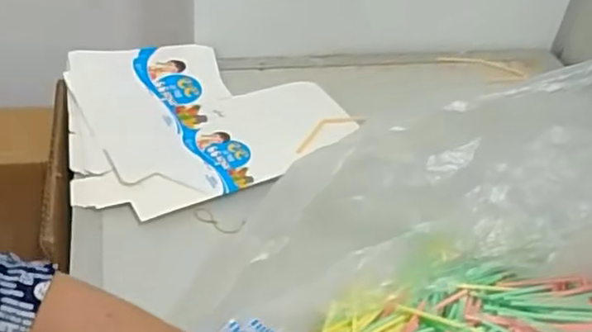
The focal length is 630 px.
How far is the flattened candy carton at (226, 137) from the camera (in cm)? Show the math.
Edge pixels: (70, 142), (359, 124)
Actual size ≈ 30.5 cm
Size in the image = √((359 − 70)² + (142 − 124)²) = 290 px
Distance = focal length × actual size ÷ size in the image = 630 × 30.5 ÷ 290 = 66.3 cm
